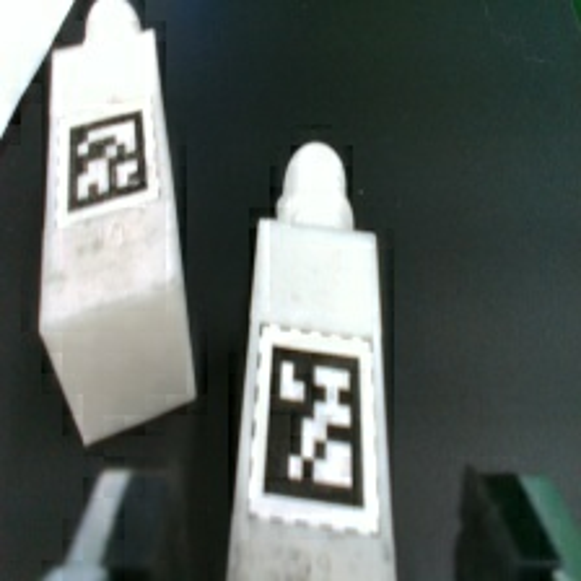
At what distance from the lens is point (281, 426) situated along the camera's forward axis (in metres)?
0.09

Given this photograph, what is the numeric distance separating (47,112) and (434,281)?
152 millimetres

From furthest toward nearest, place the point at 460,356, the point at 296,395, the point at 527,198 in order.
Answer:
the point at 527,198 → the point at 460,356 → the point at 296,395

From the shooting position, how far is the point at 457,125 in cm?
17.6

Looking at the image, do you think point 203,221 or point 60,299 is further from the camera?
point 203,221

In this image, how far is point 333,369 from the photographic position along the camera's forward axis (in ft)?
0.30

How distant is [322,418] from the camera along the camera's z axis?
8.6 cm

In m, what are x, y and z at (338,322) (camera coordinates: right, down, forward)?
(0.010, 0.005, 0.096)

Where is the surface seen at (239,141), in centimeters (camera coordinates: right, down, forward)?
(-2.2, -3.3, 16.4)

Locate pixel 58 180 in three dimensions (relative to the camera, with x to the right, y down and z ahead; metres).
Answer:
(-0.062, -0.016, 0.108)

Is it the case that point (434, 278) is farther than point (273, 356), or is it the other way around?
point (434, 278)

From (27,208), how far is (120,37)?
0.162 ft

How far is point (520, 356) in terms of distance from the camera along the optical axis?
0.13 metres

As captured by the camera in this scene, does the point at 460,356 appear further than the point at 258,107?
No

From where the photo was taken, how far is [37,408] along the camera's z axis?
116 millimetres

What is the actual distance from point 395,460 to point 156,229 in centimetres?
7.4

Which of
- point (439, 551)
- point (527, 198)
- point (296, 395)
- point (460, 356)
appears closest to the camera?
point (296, 395)

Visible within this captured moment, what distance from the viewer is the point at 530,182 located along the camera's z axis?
166mm

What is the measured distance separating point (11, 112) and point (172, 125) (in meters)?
0.06

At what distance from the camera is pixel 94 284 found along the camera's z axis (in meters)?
0.10

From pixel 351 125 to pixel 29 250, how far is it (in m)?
0.12

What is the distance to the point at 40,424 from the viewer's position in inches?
4.51

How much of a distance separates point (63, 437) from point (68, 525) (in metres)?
0.01
